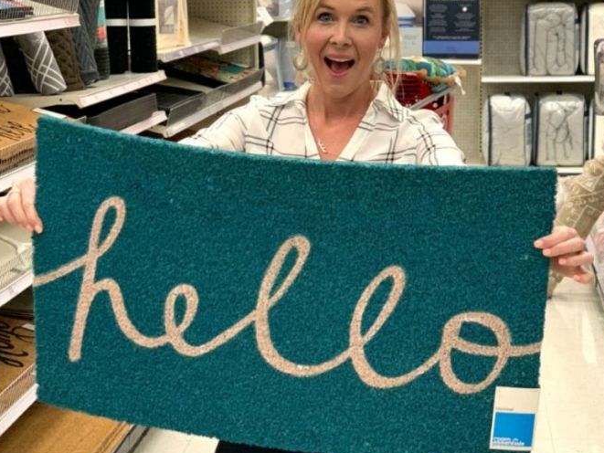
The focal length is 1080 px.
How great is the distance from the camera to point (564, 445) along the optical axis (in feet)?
12.2

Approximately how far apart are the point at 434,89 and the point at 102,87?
1.92 metres

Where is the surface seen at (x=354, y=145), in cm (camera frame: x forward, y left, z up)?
(190, -9, 14)

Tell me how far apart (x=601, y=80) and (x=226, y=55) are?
6.78ft

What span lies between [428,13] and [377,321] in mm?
7201

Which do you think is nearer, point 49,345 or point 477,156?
point 49,345

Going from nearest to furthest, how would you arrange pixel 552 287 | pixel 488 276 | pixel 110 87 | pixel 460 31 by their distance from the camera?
pixel 488 276, pixel 110 87, pixel 552 287, pixel 460 31

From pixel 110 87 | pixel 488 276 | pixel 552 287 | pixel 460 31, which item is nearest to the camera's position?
pixel 488 276

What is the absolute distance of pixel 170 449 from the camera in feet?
12.0

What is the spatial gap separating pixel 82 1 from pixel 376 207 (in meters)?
2.47

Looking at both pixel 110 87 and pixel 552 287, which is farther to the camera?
pixel 552 287

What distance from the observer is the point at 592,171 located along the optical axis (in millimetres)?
4941

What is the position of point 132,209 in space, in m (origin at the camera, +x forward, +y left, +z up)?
(1.42, 0.22, 0.02)

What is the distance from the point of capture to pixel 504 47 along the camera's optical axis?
857 centimetres

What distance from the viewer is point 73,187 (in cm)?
144

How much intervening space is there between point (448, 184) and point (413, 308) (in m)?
0.16

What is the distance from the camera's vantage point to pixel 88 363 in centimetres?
149

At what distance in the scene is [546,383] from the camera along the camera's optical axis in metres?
4.32

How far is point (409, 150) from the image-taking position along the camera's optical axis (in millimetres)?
1894

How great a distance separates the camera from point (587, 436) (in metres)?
3.80

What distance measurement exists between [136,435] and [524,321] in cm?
243

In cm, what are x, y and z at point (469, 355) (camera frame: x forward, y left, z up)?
(139, -21, -16)

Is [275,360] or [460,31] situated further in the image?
[460,31]
